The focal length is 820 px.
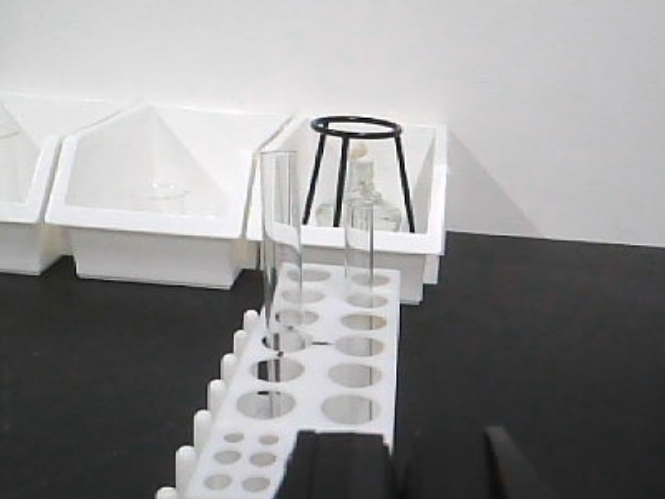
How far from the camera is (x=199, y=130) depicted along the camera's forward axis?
85.5 cm

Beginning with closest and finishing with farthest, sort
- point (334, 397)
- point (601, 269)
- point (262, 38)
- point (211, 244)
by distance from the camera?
point (334, 397)
point (211, 244)
point (601, 269)
point (262, 38)

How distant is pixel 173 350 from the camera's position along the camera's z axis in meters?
0.58

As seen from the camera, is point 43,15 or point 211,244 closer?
point 211,244

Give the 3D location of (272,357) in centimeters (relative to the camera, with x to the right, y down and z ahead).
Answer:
(-2.6, 4.8, 36.4)

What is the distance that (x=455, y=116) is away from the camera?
829 mm

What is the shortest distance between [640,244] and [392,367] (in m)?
0.57

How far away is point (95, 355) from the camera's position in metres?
0.57

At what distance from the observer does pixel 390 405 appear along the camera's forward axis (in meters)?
0.33

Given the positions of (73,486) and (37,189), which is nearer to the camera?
(73,486)

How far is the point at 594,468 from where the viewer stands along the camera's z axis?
459mm

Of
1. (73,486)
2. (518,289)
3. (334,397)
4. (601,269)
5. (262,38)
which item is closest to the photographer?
(334,397)

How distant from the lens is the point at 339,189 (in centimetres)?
69.5

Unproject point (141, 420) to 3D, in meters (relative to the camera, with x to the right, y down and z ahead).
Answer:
(-0.112, 0.101, 0.494)

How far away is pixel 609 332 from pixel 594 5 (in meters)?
0.33

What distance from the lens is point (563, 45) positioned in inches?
31.24

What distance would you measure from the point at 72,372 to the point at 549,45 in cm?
53.2

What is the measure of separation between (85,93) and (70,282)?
0.26 m

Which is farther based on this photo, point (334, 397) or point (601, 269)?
point (601, 269)

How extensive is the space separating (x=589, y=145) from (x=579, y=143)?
0.40 inches

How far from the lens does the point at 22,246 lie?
691 millimetres

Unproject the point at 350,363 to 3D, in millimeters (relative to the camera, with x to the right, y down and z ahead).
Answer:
(8, 50, 359)

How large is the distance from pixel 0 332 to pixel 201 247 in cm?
15.8
